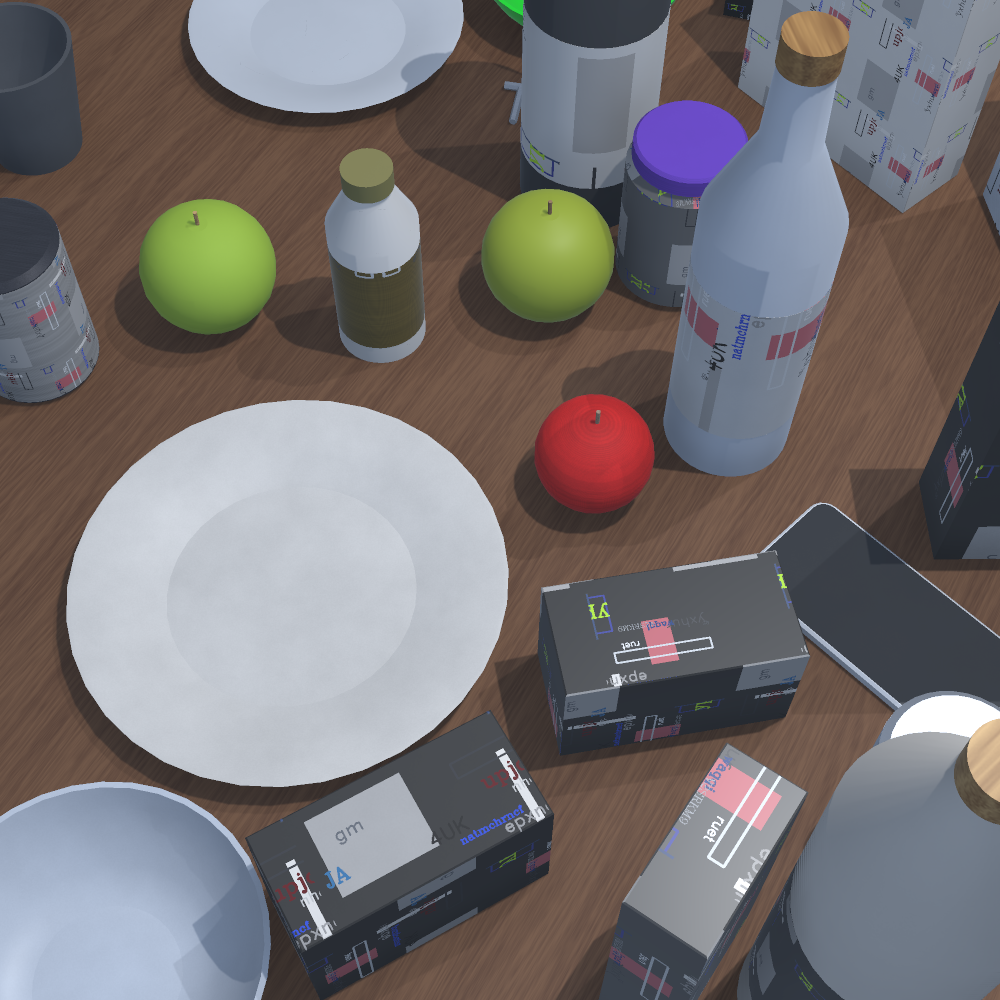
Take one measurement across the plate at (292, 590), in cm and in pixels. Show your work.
True size ≈ 24.4 cm
Endpoints: (82, 675), (493, 511)
Apparent size = √((493 - 82)² + (675 - 511)²) = 443 px
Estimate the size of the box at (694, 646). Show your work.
True size ≈ 13.8 cm
Endpoints: (542, 673), (800, 629)
Apparent size = √((800 - 542)² + (673 - 629)²) = 262 px
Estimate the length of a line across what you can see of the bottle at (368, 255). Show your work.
True size ≈ 5.3 cm
Endpoints: (329, 259), (420, 251)
Apparent size = √((420 - 329)² + (259 - 251)²) = 91 px
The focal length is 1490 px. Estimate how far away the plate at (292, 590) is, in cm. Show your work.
Distance = focal length · true size / apparent size = 1490 · 24.4 / 443 = 82.1 cm
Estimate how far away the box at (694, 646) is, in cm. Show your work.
Distance = focal length · true size / apparent size = 1490 · 13.8 / 262 = 78.5 cm
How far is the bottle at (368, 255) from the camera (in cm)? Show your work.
Distance = focal length · true size / apparent size = 1490 · 5.3 / 91 = 86.8 cm
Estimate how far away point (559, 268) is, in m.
0.90
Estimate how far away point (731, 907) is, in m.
0.58
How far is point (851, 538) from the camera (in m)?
0.86
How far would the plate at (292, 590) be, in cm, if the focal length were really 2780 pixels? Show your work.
Distance = focal length · true size / apparent size = 2780 · 24.4 / 443 = 153.1 cm
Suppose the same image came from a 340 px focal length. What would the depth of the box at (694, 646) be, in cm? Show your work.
Distance = focal length · true size / apparent size = 340 · 13.8 / 262 = 17.9 cm
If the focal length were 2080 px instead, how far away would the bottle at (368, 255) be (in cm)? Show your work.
Distance = focal length · true size / apparent size = 2080 · 5.3 / 91 = 121.1 cm
